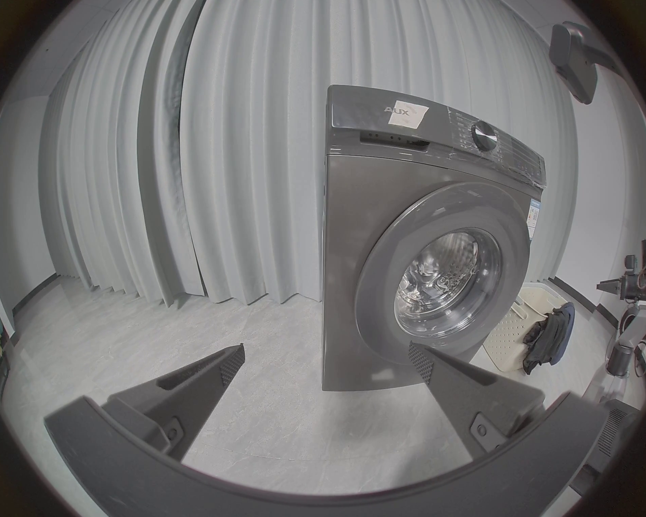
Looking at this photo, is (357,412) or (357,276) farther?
(357,412)

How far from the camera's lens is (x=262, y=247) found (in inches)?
35.17

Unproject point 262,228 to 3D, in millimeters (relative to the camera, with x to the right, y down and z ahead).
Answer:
(-300, -149, 844)

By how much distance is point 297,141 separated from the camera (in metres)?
0.697

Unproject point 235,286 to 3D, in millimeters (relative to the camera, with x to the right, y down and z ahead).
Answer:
(-502, 164, 952)

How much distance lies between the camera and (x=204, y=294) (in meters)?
0.984

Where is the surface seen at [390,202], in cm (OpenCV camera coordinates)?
(11.5, -9.5, 28.3)

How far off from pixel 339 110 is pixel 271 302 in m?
0.998

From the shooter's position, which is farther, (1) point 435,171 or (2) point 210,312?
(2) point 210,312

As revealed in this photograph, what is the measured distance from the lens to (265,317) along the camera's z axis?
903 millimetres

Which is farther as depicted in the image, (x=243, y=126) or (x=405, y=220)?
(x=243, y=126)

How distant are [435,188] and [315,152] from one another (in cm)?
58.0

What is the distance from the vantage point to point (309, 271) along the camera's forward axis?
0.943 m

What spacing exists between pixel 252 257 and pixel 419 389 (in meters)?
0.981

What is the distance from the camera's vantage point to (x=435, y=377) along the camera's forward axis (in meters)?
0.067

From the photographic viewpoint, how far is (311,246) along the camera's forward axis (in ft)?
2.873

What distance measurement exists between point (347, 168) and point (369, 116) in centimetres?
9.0

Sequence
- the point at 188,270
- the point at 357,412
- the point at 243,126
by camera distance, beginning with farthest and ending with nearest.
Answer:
the point at 188,270 → the point at 243,126 → the point at 357,412

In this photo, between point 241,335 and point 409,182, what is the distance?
900 mm

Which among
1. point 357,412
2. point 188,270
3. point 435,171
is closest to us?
point 435,171

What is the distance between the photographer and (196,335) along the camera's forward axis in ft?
2.410

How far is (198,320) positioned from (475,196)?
1227 mm

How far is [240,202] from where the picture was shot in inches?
30.71
